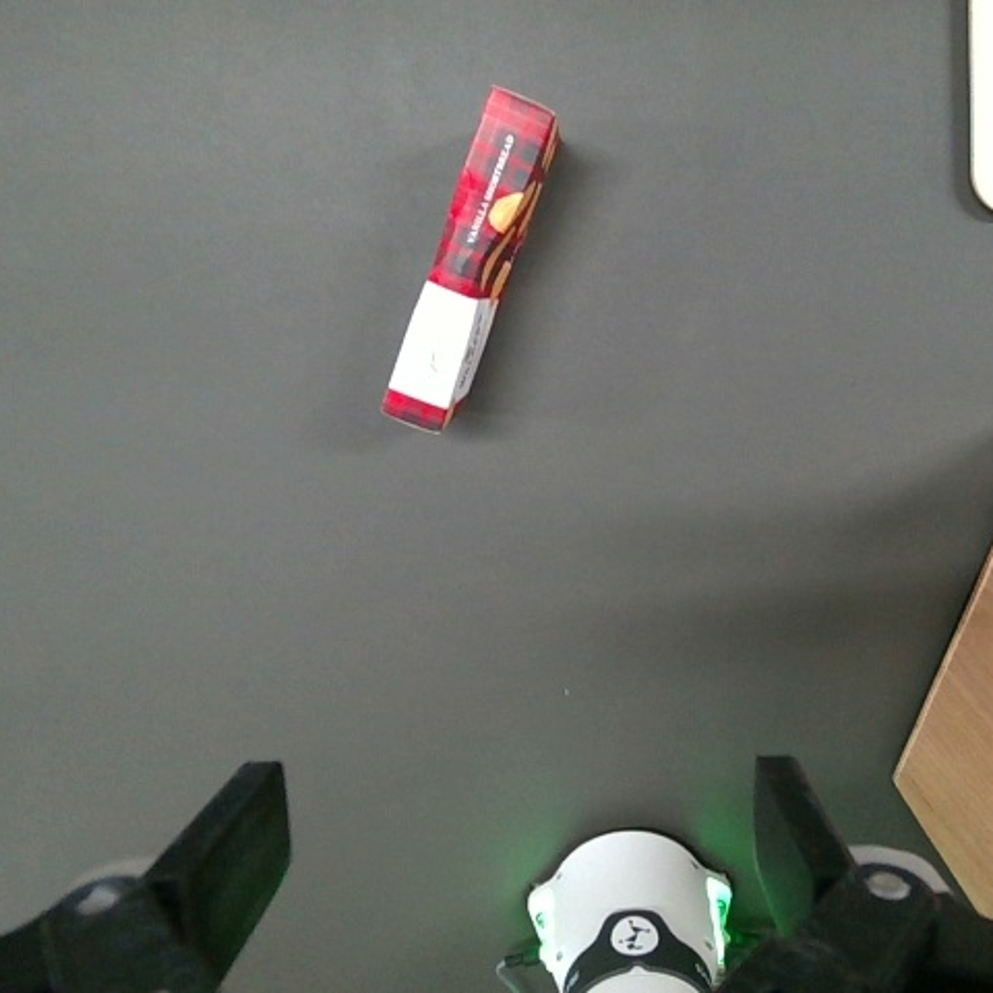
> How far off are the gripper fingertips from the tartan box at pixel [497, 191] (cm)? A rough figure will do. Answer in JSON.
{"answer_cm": 40}
